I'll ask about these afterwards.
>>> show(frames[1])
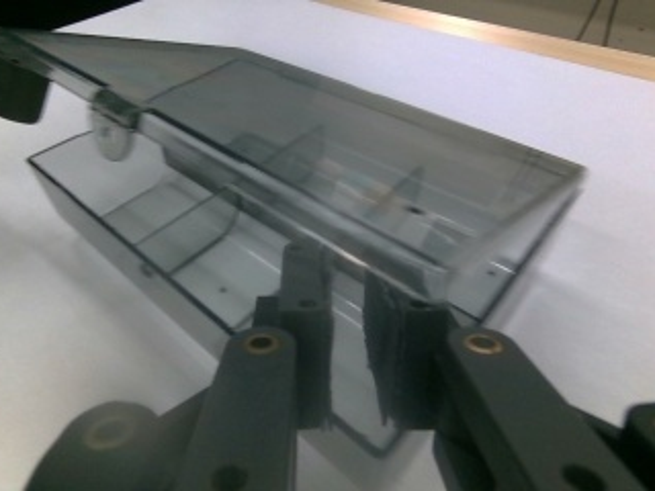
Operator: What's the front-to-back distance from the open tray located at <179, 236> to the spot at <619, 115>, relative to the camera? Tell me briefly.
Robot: Something like 2.9 in.
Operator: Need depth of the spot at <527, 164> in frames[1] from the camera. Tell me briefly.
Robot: Maybe 6.6 in.
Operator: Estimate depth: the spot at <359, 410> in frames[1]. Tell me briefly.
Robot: Somewhere near 5.6 in.
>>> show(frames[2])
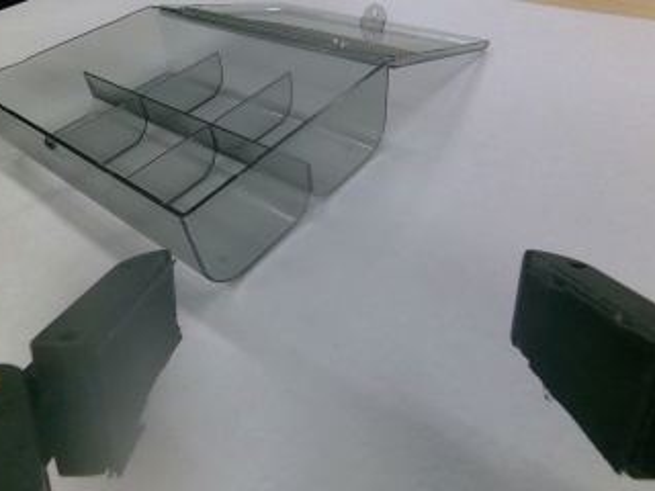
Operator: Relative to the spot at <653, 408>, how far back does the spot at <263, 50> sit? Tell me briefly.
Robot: Approximately 7.0 in.
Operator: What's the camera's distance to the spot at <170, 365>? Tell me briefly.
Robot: 6.0 in, roughly.
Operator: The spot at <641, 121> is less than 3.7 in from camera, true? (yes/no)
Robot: no
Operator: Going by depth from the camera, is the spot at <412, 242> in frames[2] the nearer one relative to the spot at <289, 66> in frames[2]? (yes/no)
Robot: yes
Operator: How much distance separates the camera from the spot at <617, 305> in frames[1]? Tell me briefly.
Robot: Around 7.0 in.
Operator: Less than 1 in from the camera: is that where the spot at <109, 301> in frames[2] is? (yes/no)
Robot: no
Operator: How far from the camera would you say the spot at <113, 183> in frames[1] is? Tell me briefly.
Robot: The depth is 8.4 in.
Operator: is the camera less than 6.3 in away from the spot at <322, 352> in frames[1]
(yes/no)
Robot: yes
